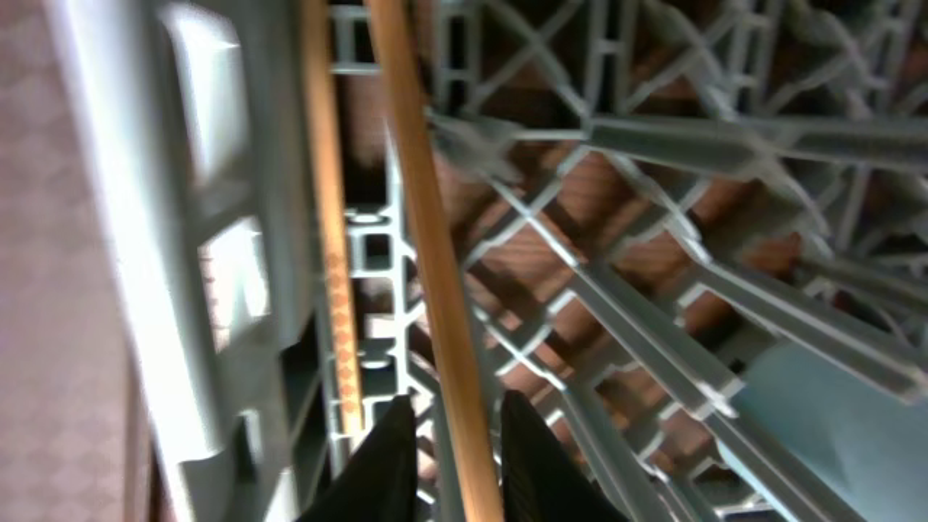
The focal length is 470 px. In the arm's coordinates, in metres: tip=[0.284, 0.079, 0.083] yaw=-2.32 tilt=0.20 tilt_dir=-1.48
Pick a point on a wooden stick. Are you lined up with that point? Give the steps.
Wooden stick: at (313, 31)
Where the gripper would land: (430, 290)
Gap right in the image ≈ -0.033 m
Gap up in the image ≈ 0.085 m
Image right, in the arm's axes = (cos(yaw), sin(yaw)) = (cos(-2.32), sin(-2.32)) = (-0.681, -0.732)
Image up, in the arm's axes = (-sin(yaw), cos(yaw)) = (0.732, -0.681)
Move = gap right × image right + gap up × image up = -0.033 × (-0.681, -0.732) + 0.085 × (0.732, -0.681) = (0.085, -0.034) m
New position = tip + move = (0.284, 0.079) + (0.085, -0.034) = (0.369, 0.045) m
Length of the move = √(0.085² + (-0.034)²) = 0.092 m
Lined up (within 0.02 m)? 0.092 ≥ 0.02, so no
